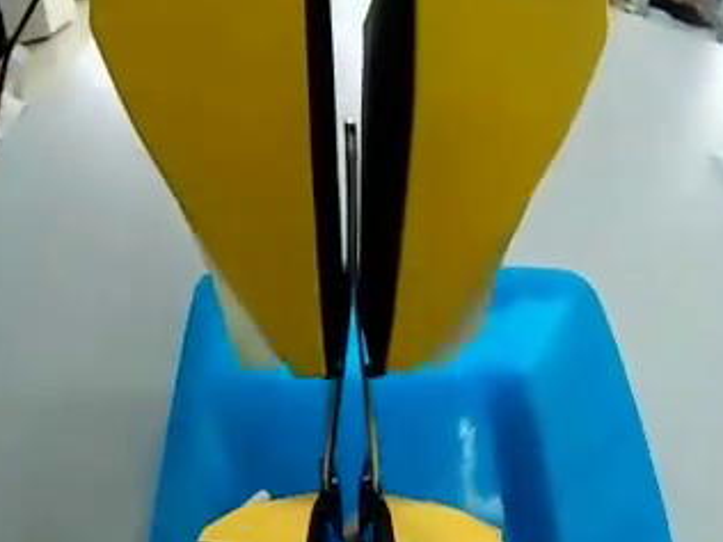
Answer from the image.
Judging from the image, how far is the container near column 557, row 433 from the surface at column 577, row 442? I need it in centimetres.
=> They're about 1.3 cm apart.
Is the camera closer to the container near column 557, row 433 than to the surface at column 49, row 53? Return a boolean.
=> true
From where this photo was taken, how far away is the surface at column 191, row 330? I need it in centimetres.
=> The depth is 12.3 cm.
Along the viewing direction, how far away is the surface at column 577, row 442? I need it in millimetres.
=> Roughly 131 mm from the viewpoint.
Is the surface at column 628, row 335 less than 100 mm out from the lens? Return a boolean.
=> false
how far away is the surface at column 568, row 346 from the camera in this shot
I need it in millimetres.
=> Maybe 144 mm.
